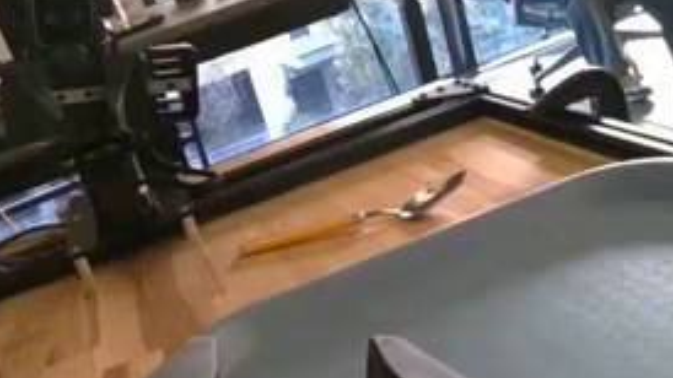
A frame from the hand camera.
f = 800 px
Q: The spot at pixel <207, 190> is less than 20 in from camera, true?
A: Nope
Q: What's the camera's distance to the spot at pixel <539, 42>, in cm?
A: It's about 321.3 cm away.
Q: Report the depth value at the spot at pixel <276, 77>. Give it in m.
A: Estimated at 3.343 m.
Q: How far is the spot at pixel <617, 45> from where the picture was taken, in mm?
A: 2910 mm, roughly.
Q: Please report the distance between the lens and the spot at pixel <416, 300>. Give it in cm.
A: 51.0 cm.
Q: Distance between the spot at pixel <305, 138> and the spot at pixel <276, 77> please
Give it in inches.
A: Estimated: 98.3 in.
